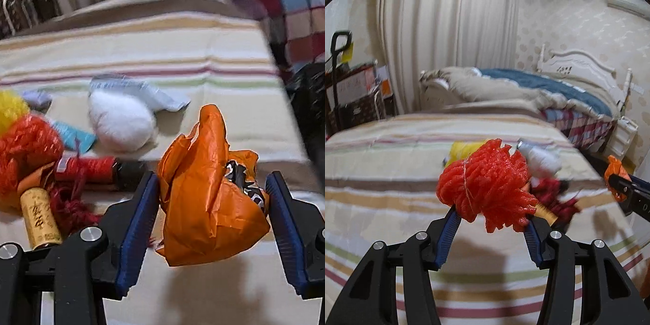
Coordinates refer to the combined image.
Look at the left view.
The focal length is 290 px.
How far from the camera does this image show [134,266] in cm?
8.3

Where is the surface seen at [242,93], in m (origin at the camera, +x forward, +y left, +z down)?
(0.248, -0.071, -0.062)

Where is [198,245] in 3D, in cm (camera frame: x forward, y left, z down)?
(10.0, -1.2, 3.0)

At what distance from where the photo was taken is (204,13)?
0.355m

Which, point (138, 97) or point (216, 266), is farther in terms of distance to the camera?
point (138, 97)

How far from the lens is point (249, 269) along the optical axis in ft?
0.501

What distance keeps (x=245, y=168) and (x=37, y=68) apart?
351mm

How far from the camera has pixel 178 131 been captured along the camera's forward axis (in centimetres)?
23.3

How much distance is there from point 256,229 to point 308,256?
3.2 centimetres

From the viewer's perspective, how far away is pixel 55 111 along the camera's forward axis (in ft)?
0.951

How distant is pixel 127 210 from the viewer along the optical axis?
0.323 ft

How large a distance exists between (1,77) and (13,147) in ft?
0.779

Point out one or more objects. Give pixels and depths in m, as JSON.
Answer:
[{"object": "red tube", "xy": [91, 169], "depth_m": 0.200}, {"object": "pale wrapper", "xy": [138, 89], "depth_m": 0.235}, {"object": "tan cylinder", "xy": [39, 218], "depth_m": 0.181}, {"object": "white wad", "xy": [122, 122], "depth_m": 0.215}, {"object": "crumpled orange plastic bag", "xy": [209, 204], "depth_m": 0.101}]

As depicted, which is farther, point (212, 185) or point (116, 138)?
point (116, 138)

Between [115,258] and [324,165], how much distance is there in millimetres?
369

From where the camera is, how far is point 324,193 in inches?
7.05

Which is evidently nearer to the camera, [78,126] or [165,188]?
[165,188]

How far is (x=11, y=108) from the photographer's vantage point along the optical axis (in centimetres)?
22.3
